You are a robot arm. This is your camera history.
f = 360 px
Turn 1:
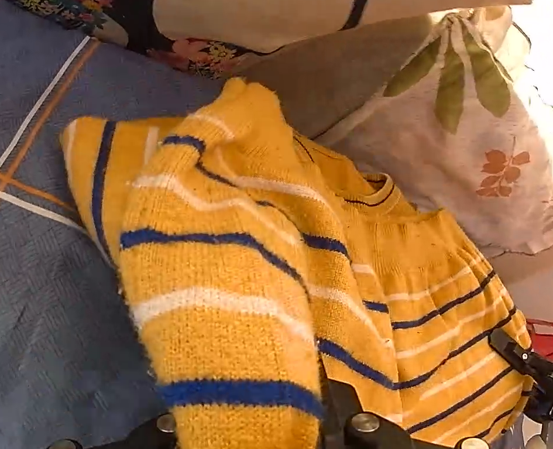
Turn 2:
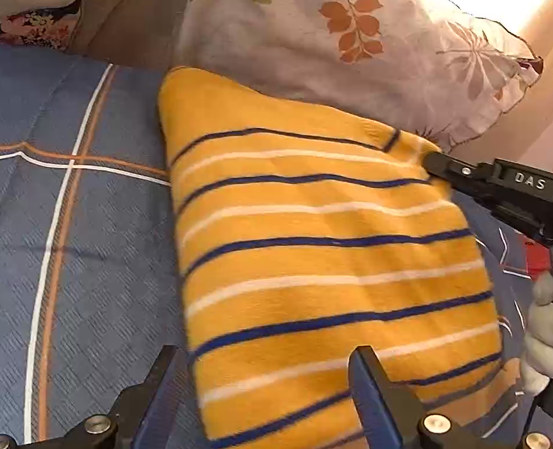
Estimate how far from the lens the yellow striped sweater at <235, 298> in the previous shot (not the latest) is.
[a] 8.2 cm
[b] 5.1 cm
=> [a] 8.2 cm
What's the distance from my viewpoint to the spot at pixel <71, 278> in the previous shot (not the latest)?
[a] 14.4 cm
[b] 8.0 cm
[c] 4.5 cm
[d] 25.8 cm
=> [a] 14.4 cm
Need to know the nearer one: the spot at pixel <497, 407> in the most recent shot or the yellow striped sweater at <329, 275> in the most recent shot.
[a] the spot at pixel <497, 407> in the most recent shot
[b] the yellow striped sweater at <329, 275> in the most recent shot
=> [b] the yellow striped sweater at <329, 275> in the most recent shot
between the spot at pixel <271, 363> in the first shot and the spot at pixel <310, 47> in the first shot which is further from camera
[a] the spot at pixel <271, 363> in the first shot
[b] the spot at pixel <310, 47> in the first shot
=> [b] the spot at pixel <310, 47> in the first shot
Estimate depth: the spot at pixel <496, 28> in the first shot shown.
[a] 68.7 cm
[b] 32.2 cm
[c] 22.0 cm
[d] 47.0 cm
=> [c] 22.0 cm
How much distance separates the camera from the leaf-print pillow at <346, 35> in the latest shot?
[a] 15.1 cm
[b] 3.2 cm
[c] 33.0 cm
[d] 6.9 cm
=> [c] 33.0 cm
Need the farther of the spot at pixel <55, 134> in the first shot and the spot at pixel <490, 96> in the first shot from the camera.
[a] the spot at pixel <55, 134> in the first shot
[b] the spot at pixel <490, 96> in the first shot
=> [b] the spot at pixel <490, 96> in the first shot
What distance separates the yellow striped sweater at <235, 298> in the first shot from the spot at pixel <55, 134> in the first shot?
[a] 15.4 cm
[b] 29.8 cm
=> [a] 15.4 cm
